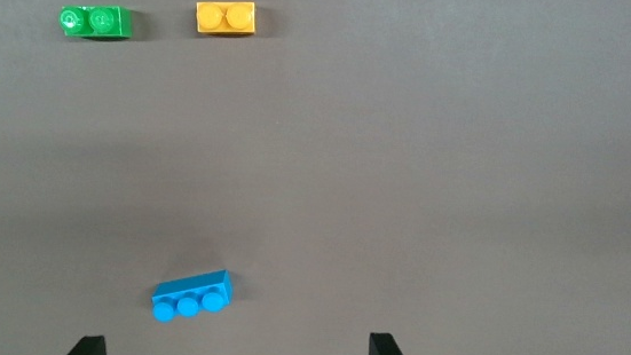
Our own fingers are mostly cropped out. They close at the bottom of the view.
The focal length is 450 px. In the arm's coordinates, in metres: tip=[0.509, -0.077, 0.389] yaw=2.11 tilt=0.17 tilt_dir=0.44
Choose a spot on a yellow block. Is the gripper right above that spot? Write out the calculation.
Yellow block: pixel (227, 18)
Going straight down, the gripper lands at: (264, 142)
Offset right in the picture ≈ -0.035 m
Offset up in the picture ≈ 0.144 m
Picture right, in the arm's axes = (cos(yaw), sin(yaw)) = (cos(2.11), sin(2.11)) = (-0.513, 0.858)
Picture up, in the arm's axes = (-sin(yaw), cos(yaw)) = (-0.858, -0.513)
Move = offset right × picture right + offset up × picture up = -0.035 × (-0.513, 0.858) + 0.144 × (-0.858, -0.513) = (-0.106, -0.104) m
Goal = tip + move = (0.509, -0.077) + (-0.106, -0.104) = (0.403, -0.181) m
Length of the move = √((-0.106)² + (-0.104)²) = 0.148 m
Lined up (within 0.02 m)? 0.148 ≥ 0.02, so no
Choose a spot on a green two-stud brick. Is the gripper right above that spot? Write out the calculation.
Green two-stud brick: pixel (94, 21)
Going straight down, the gripper lands at: (264, 142)
Offset right in the picture ≈ -0.178 m
Offset up in the picture ≈ 0.145 m
Picture right, in the arm's axes = (cos(yaw), sin(yaw)) = (cos(2.11), sin(2.11)) = (-0.513, 0.858)
Picture up, in the arm's axes = (-sin(yaw), cos(yaw)) = (-0.858, -0.513)
Move = offset right × picture right + offset up × picture up = -0.178 × (-0.513, 0.858) + 0.145 × (-0.858, -0.513) = (-0.033, -0.227) m
Goal = tip + move = (0.509, -0.077) + (-0.033, -0.227) = (0.476, -0.304) m
Length of the move = √((-0.033)² + (-0.227)²) = 0.229 m
Lined up (within 0.02 m)? 0.229 ≥ 0.02, so no
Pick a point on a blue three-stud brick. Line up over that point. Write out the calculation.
Blue three-stud brick: pixel (192, 296)
Going straight down, the gripper lands at: (264, 142)
Offset right in the picture ≈ -0.095 m
Offset up in the picture ≈ -0.190 m
Picture right, in the arm's axes = (cos(yaw), sin(yaw)) = (cos(2.11), sin(2.11)) = (-0.513, 0.858)
Picture up, in the arm's axes = (-sin(yaw), cos(yaw)) = (-0.858, -0.513)
Move = offset right × picture right + offset up × picture up = -0.095 × (-0.513, 0.858) + (-0.190) × (-0.858, -0.513) = (0.212, 0.016) m
Goal = tip + move = (0.509, -0.077) + (0.212, 0.016) = (0.721, -0.061) m
Length of the move = √(0.212² + 0.016²) = 0.213 m
Lined up before moving (within 0.02 m)? 0.213 ≥ 0.02, so no
